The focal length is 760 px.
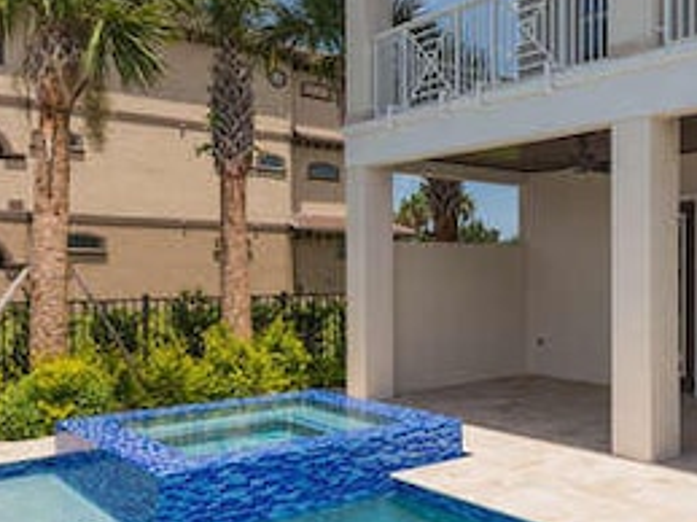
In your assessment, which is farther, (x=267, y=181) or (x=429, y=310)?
(x=267, y=181)

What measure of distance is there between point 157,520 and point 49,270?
5692 mm

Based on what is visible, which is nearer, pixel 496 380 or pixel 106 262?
pixel 496 380

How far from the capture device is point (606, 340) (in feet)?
41.7

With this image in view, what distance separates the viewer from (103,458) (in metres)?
8.43

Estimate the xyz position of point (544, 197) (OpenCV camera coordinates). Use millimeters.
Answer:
(3765, -1203, 14074)

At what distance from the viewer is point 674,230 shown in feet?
24.0

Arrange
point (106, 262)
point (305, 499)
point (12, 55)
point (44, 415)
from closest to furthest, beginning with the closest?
1. point (305, 499)
2. point (44, 415)
3. point (12, 55)
4. point (106, 262)

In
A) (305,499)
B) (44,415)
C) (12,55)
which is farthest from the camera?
(12,55)

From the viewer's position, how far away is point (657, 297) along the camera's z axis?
24.0 ft

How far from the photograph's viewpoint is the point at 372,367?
11905 mm

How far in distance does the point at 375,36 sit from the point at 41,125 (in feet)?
15.6

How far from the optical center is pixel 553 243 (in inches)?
545

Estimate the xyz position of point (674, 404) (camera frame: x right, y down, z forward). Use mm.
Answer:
(3454, 1538, 7520)

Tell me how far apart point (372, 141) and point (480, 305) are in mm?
4047

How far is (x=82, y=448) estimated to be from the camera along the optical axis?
898cm

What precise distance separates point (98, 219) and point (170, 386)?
15.7 m

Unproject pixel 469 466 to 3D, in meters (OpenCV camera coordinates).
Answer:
(1.32, 2.20, 7.98)

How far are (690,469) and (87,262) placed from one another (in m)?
21.9

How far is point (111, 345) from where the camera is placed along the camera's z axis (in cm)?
1290

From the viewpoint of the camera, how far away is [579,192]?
13.3 m

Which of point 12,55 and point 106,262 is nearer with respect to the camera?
point 12,55

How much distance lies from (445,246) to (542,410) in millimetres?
3901
